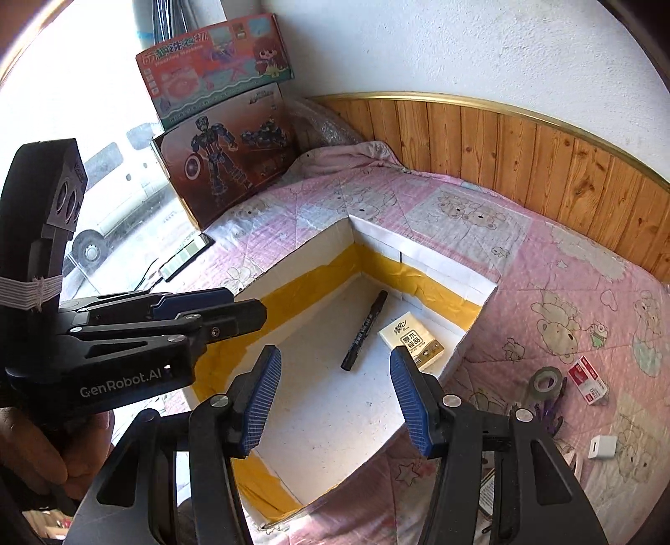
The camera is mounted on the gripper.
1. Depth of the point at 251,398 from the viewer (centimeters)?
7.9 centimetres.
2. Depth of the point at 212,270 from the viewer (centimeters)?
54.6 centimetres.
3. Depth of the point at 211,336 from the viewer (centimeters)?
11.2 centimetres.
